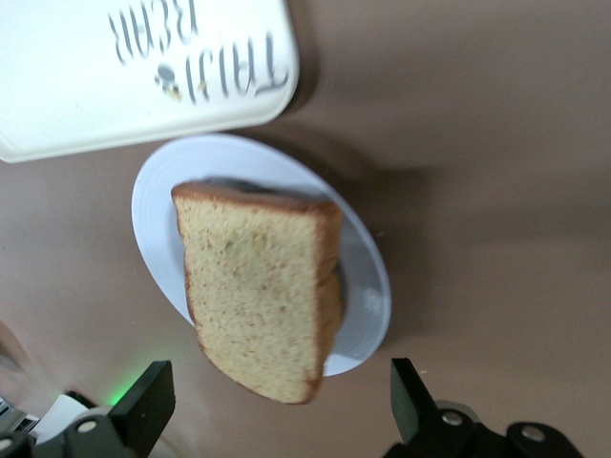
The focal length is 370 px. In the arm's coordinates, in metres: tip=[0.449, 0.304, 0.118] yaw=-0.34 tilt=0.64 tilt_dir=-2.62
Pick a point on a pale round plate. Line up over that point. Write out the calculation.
Pale round plate: at (217, 155)
Going straight down, the gripper lands at: (352, 251)
Offset right in the image ≈ -0.095 m
Offset up in the image ≈ 0.048 m
Image right, in the arm's axes = (cos(yaw), sin(yaw)) = (cos(-0.34), sin(-0.34)) = (0.943, -0.333)
Image up, in the arm's axes = (-sin(yaw), cos(yaw)) = (0.333, 0.943)
Move = offset right * image right + offset up * image up = -0.095 * (0.943, -0.333) + 0.048 * (0.333, 0.943) = (-0.074, 0.077) m
Goal = tip + move = (0.449, 0.304) + (-0.074, 0.077) = (0.375, 0.381) m
Length of the move = sqrt((-0.074)^2 + 0.077^2) = 0.107 m
Lined up already (within 0.02 m)? 0.107 >= 0.02, so no
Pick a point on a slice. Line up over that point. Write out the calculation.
Slice: at (262, 285)
Going straight down, the gripper lands at: (352, 251)
Offset right in the image ≈ -0.042 m
Offset up in the image ≈ -0.011 m
Image right, in the arm's axes = (cos(yaw), sin(yaw)) = (cos(-0.34), sin(-0.34)) = (0.943, -0.333)
Image up, in the arm's axes = (-sin(yaw), cos(yaw)) = (0.333, 0.943)
Move = offset right * image right + offset up * image up = -0.042 * (0.943, -0.333) + (-0.011) * (0.333, 0.943) = (-0.043, 0.004) m
Goal = tip + move = (0.449, 0.304) + (-0.043, 0.004) = (0.406, 0.308) m
Length of the move = sqrt((-0.043)^2 + 0.004^2) = 0.043 m
Lined up already (within 0.02 m)? 0.043 >= 0.02, so no
